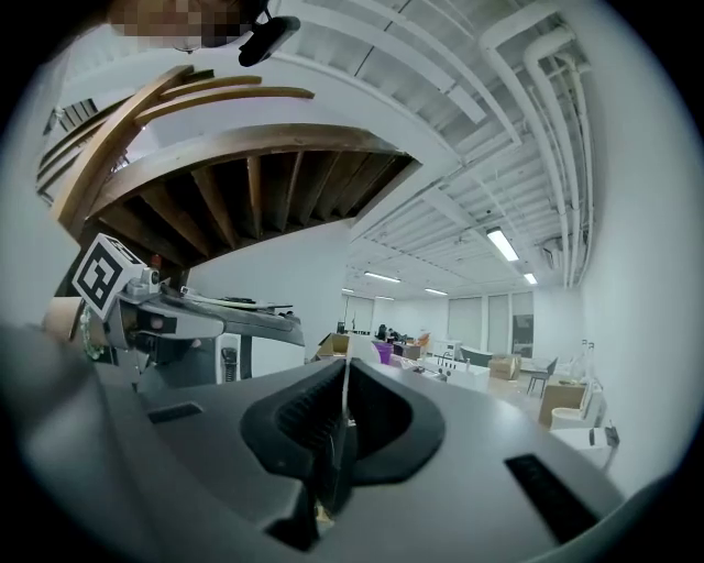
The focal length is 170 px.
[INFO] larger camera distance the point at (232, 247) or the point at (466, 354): The point at (466, 354).
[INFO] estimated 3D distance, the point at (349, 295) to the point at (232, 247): 4.62 m.
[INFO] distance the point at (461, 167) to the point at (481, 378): 3.56 m.
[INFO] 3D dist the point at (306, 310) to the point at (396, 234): 2.00 m.
